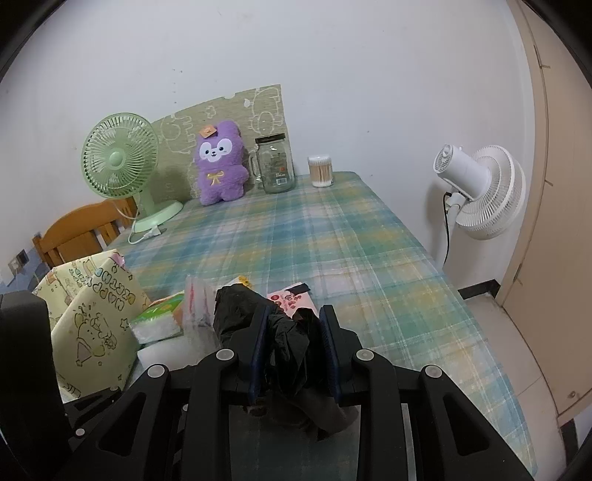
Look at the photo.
When the surface at (172, 246) and the surface at (252, 345) are compared by distance to the camera, the closer is the surface at (252, 345).
The scene depth at the surface at (477, 192) is 436mm.
The distance between the lens and the surface at (413, 167) is 600mm.
The depth of the surface at (340, 141) is 568mm.
